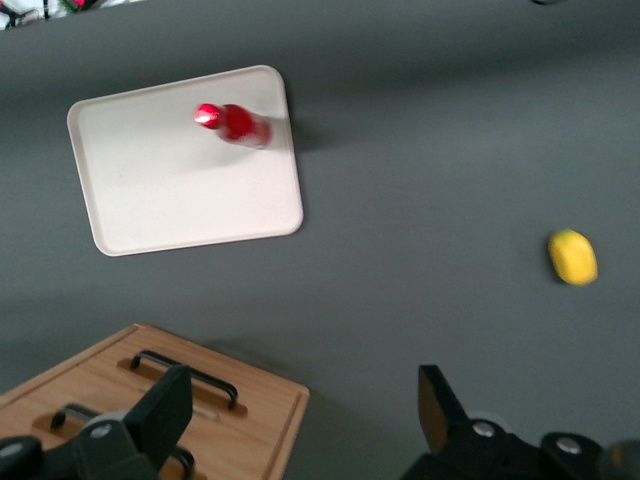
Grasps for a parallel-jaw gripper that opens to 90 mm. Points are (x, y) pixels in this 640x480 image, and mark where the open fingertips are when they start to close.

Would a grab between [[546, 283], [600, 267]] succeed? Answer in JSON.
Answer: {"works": true}

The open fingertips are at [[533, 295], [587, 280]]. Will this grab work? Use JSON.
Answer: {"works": false, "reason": "slips"}

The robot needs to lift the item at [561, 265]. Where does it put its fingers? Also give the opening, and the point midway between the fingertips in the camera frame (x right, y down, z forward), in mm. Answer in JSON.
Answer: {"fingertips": [[566, 226], [566, 284]], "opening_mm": 90, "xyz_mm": [362, 23, 572]}

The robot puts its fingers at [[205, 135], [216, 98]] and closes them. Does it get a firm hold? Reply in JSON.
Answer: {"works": true}

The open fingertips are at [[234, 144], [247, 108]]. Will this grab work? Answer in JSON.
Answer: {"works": false, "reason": "misses"}

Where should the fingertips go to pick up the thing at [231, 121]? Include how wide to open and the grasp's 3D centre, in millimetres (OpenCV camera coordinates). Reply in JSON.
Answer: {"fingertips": [[209, 89], [235, 150]], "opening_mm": 78, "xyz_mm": [-124, -146, 466]}

